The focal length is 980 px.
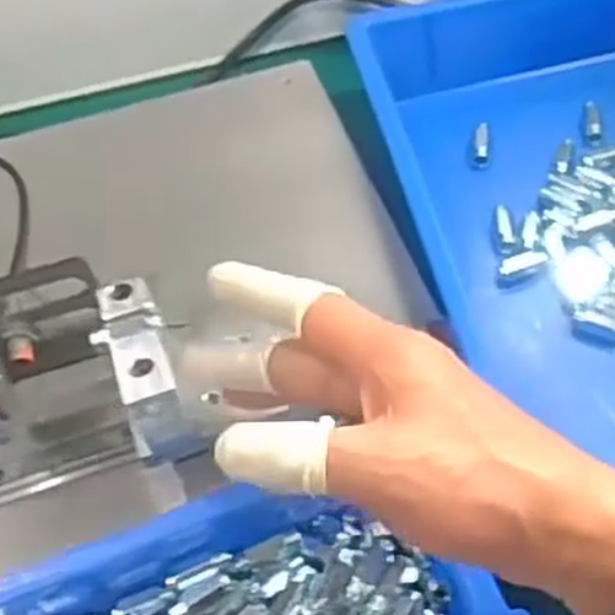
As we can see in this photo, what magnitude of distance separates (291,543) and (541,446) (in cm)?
16.0

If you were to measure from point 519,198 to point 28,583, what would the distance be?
32.3cm

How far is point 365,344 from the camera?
337mm

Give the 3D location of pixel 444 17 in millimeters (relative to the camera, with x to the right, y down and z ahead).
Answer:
(84, -173, 593)

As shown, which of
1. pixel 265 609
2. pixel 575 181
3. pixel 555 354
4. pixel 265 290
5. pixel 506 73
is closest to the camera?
pixel 265 290

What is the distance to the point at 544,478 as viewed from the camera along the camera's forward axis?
11.71 inches

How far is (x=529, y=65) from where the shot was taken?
624mm

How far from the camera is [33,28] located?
0.632 meters

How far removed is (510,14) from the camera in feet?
1.983

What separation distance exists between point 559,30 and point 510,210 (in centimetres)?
14.5

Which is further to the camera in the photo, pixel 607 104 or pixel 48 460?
pixel 607 104

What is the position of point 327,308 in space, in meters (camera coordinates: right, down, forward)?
(0.008, 0.001, 0.352)

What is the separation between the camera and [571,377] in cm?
47.9

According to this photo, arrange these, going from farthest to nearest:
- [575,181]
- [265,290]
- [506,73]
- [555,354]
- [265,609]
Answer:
[506,73] > [575,181] > [555,354] > [265,609] > [265,290]

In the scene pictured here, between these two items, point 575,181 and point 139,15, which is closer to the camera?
point 575,181

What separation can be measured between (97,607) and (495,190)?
30.6 centimetres

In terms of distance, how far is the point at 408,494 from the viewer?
29.7 centimetres

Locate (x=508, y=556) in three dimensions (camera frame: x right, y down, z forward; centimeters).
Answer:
(6.3, 7.8, 29.9)

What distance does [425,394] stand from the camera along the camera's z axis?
31.7 cm

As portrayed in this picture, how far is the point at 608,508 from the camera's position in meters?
0.294

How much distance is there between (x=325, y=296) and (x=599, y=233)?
229 millimetres

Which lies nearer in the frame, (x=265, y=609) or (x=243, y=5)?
(x=265, y=609)

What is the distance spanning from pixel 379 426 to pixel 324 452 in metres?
0.019
